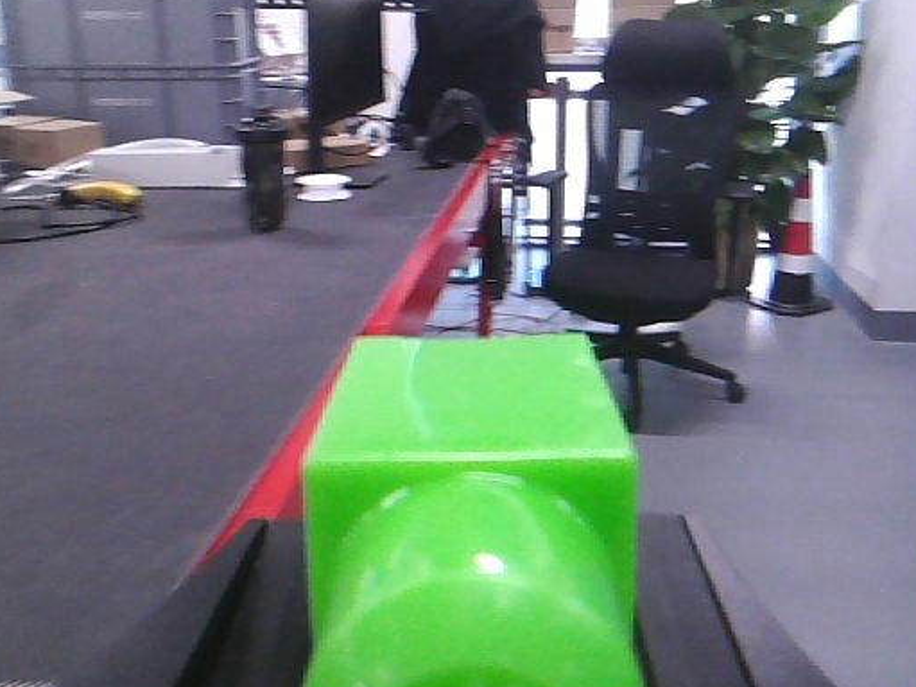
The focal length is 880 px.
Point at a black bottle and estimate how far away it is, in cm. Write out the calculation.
Pixel: (266, 171)
Edge pixels: (259, 113), (274, 231)
Span in the image = sqrt((274 - 259)^2 + (231 - 113)^2) = 119 px
Real span ≈ 19.4 cm
Distance = focal length * real span / span in the image = 880 * 19.4 / 119 = 143.5 cm
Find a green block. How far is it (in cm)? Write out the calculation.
Pixel: (470, 417)
Edge pixels: (307, 563), (635, 563)
Span in the image = 635 - 307 = 328 px
Real span ≈ 3.4 cm
Distance = focal length * real span / span in the image = 880 * 3.4 / 328 = 9.1 cm
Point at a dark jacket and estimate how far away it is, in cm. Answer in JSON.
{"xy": [479, 49], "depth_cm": 239.9}
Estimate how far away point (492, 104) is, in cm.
251.8
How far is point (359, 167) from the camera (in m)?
2.071
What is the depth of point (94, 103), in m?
2.196
